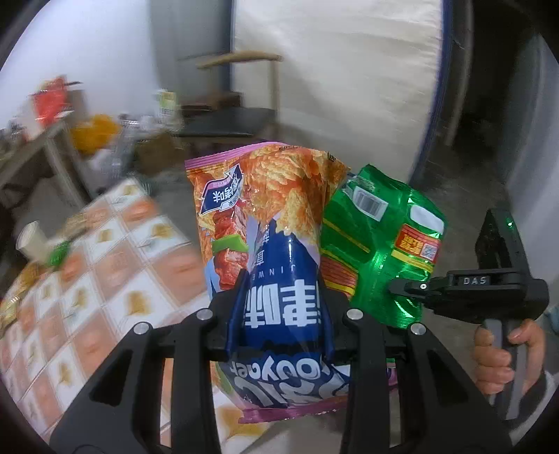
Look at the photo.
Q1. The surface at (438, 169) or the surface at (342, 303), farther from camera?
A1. the surface at (438, 169)

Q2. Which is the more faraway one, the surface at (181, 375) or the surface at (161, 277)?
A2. the surface at (161, 277)

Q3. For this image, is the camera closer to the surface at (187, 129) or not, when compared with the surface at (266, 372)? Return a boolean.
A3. false

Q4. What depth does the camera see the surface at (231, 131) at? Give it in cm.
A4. 75.0 cm

